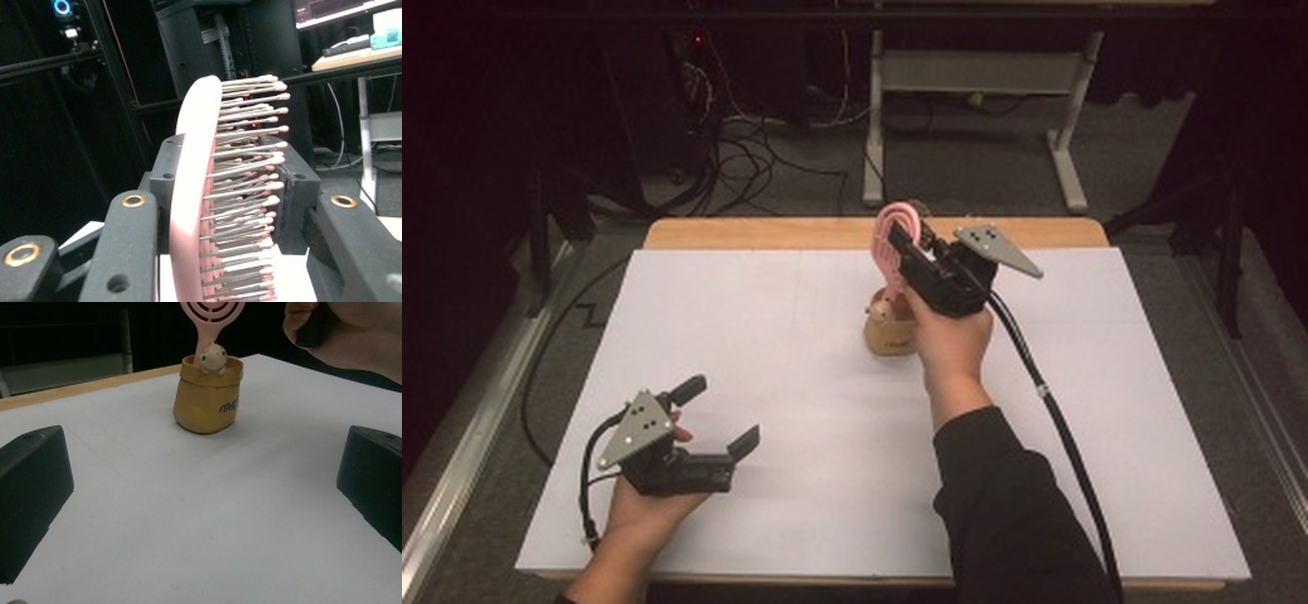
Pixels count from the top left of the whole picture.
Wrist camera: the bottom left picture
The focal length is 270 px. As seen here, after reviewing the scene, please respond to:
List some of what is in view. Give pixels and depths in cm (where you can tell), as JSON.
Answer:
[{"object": "holder", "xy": [206, 401], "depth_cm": 31.2}, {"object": "brush", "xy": [211, 313]}]

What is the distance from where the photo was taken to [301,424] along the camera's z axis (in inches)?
15.11

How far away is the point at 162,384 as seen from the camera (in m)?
0.48

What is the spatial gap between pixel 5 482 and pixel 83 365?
1.87m

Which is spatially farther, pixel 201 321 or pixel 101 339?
pixel 101 339

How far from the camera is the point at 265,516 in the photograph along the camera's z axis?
22.8 centimetres

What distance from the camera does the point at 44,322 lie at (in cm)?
148.2

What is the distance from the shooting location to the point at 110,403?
0.40 metres

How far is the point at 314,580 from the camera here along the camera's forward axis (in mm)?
182

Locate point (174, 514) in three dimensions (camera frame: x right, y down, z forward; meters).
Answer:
(-0.022, 0.049, 0.221)

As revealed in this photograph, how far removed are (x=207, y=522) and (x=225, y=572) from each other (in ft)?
0.14

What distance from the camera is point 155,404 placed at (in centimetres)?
40.4

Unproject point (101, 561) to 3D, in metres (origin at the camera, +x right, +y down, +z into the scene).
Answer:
(-0.067, 0.072, 0.179)

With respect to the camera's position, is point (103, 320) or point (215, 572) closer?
point (215, 572)

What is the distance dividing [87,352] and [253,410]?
1.61m

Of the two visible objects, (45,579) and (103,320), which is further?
(103,320)

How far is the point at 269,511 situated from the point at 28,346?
5.670 ft

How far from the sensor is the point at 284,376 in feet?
1.87
